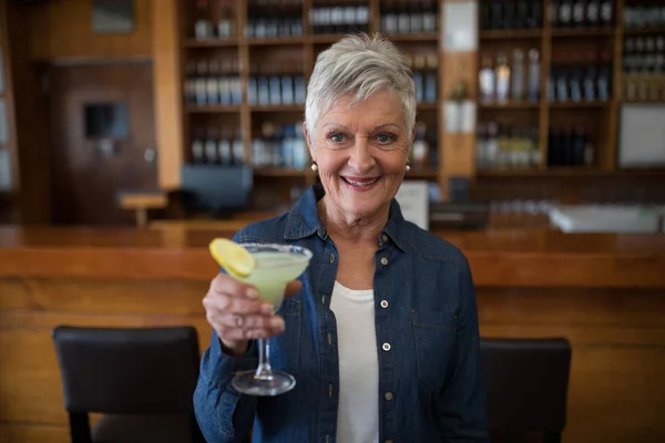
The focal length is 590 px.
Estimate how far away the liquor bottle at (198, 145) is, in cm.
559.8
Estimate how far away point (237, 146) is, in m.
5.508
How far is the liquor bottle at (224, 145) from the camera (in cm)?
552.3
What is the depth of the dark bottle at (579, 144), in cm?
515.6
